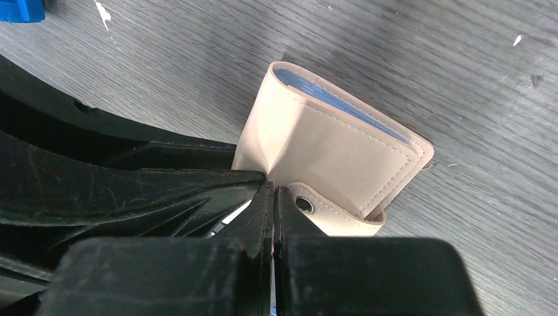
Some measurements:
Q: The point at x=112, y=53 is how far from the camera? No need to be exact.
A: From the lens, the point at x=112, y=53 is about 17cm away.
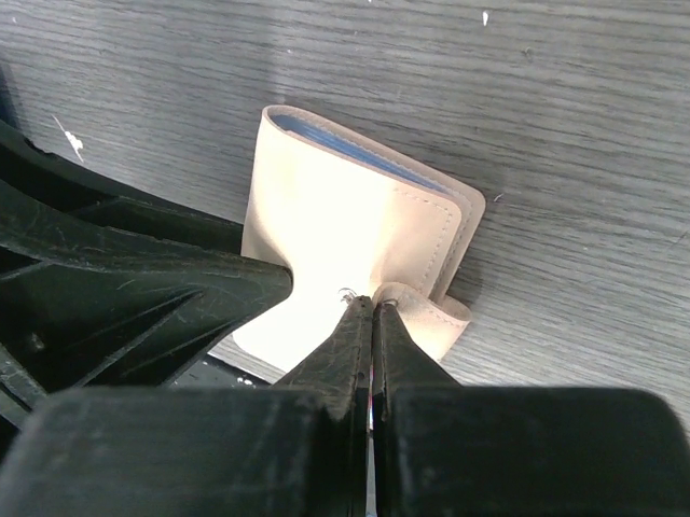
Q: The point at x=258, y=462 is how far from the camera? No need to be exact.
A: From the lens, the point at x=258, y=462 is about 3cm away.
